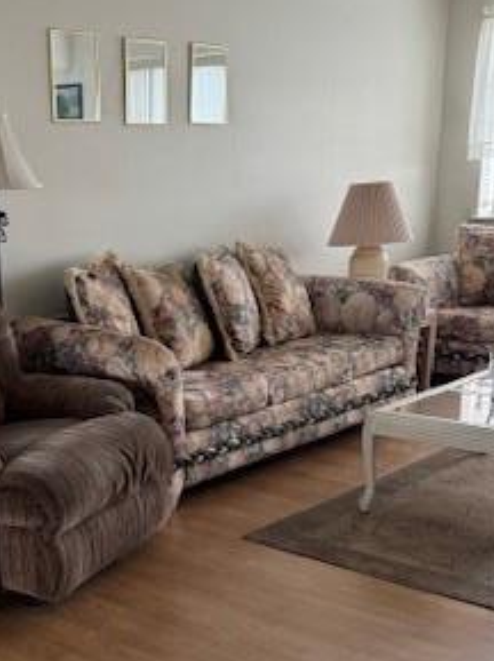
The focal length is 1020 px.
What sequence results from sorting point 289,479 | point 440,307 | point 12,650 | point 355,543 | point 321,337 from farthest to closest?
point 440,307 > point 321,337 > point 289,479 > point 355,543 > point 12,650

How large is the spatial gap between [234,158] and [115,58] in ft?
3.35

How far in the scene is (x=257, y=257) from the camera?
202 inches

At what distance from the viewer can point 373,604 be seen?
309cm

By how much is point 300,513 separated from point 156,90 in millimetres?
2240

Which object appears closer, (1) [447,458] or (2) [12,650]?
(2) [12,650]

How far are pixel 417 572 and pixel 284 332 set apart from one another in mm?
1948

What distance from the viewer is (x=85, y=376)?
3.79 metres

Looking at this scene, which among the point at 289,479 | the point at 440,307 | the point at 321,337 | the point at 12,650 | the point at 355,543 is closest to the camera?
the point at 12,650

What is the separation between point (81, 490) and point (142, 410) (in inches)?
34.2

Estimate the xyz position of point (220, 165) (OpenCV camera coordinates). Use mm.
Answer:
(-147, -849, 5487)

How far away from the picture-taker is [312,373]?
459cm

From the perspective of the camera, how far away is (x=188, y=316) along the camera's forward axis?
14.9ft

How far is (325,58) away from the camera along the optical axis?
20.3 feet

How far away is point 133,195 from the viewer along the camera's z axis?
4937 mm

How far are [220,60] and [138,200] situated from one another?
3.04 feet

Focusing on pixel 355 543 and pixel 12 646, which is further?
pixel 355 543

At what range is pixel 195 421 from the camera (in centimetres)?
392

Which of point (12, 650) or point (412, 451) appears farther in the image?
point (412, 451)

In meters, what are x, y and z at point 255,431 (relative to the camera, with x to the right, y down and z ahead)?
(0.03, 0.42, 4.24)

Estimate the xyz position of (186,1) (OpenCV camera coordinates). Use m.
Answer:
(-0.31, -1.57, 5.14)

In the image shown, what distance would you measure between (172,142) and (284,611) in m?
2.81

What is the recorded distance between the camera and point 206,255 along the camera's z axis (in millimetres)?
4830
